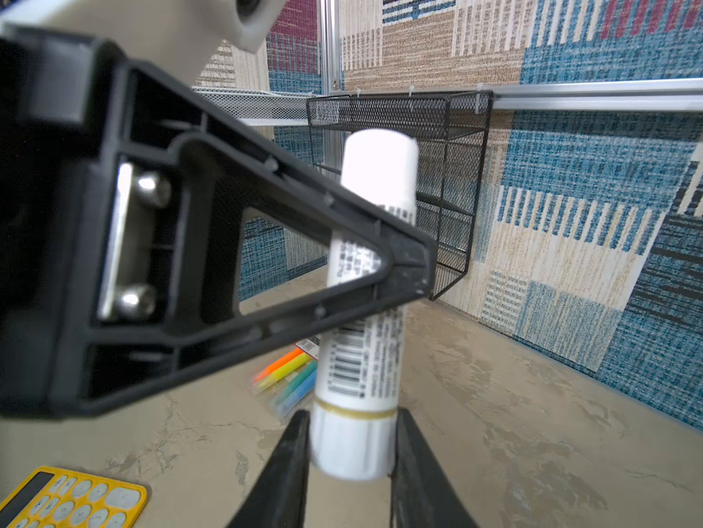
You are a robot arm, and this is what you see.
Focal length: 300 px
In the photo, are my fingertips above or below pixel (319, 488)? The fingertips appear above pixel (319, 488) in the photo.
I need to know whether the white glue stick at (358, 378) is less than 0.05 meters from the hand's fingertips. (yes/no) yes
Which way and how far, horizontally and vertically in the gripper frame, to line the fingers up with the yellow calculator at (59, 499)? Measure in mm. Move 305 millimeters left and 262 millimeters down.
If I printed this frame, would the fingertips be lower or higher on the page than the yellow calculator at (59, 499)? In the frame, the fingertips appear higher than the yellow calculator at (59, 499).
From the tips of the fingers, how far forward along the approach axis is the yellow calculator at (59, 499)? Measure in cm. Close to 11.3 centimeters.
